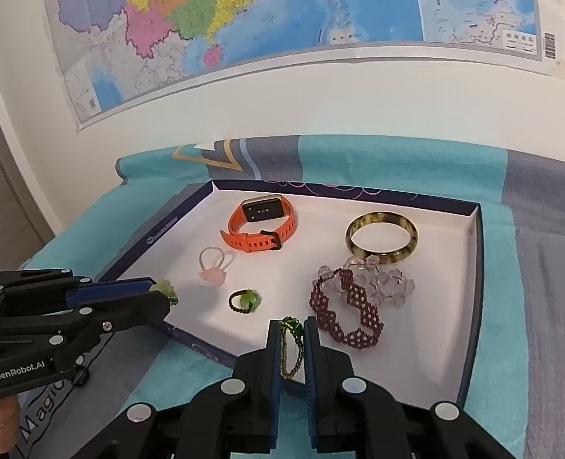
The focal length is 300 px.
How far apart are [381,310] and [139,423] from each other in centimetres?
16.9

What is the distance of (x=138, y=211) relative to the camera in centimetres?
42.1

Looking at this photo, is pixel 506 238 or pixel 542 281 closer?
pixel 542 281

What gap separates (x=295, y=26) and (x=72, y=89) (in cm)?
59.7

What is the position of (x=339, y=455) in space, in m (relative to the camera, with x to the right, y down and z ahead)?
(0.029, 0.116, 0.121)

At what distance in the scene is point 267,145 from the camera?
0.395m

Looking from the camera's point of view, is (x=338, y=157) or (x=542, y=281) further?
(x=338, y=157)

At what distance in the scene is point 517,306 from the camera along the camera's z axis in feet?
0.523

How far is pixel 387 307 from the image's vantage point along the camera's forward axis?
0.628ft

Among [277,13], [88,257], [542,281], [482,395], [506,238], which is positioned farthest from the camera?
[88,257]

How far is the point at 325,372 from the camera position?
8.3cm

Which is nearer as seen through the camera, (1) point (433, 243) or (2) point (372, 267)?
(2) point (372, 267)

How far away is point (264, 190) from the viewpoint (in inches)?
12.83

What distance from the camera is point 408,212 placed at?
250 millimetres

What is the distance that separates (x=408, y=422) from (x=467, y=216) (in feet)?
0.696

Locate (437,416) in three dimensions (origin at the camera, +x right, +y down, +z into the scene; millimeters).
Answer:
(39, 46, 58)

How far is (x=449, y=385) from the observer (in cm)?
13.4

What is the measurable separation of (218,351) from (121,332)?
0.126m

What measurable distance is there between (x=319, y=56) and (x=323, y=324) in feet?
0.959

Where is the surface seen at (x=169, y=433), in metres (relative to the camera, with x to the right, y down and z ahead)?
(-0.031, 0.053, 0.062)

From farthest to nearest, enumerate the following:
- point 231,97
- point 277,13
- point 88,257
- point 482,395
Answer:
point 231,97
point 88,257
point 277,13
point 482,395

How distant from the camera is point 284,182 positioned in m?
0.308

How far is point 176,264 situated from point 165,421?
23.2 cm
